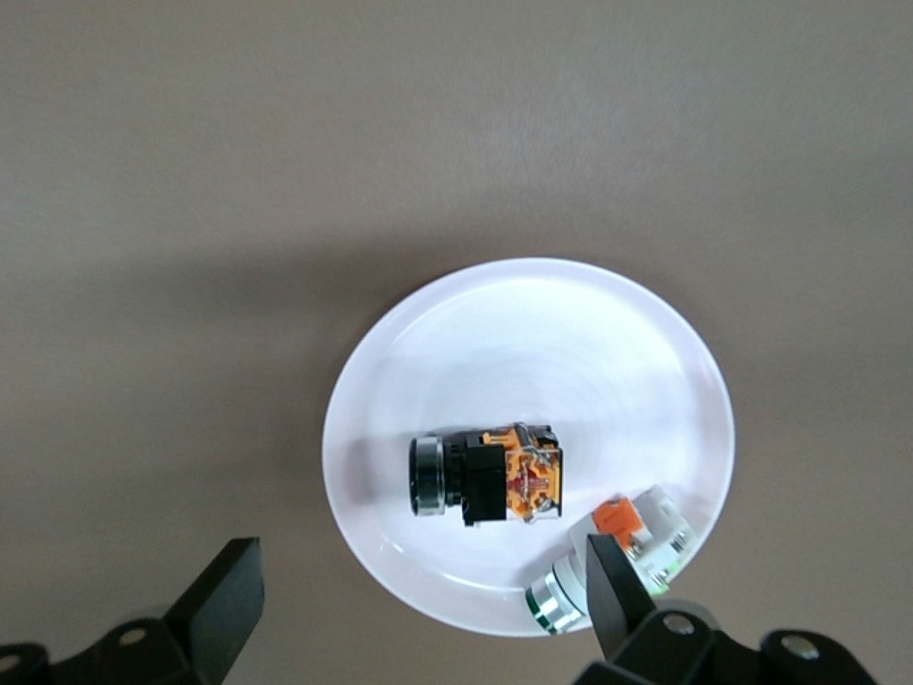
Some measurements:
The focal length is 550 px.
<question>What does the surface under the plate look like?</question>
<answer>A plain grey-brown surface</answer>
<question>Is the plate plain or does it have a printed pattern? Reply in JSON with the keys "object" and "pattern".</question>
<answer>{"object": "plate", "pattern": "plain"}</answer>
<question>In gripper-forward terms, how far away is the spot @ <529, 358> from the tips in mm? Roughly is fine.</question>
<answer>About 96 millimeters</answer>
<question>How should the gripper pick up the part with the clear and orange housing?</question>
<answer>Grip gently across its body</answer>
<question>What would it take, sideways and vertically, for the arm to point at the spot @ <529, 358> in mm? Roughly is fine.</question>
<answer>Right: 44 millimeters, up: 42 millimeters</answer>
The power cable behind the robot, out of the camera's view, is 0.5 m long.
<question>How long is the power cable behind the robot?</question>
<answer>0.5 m</answer>
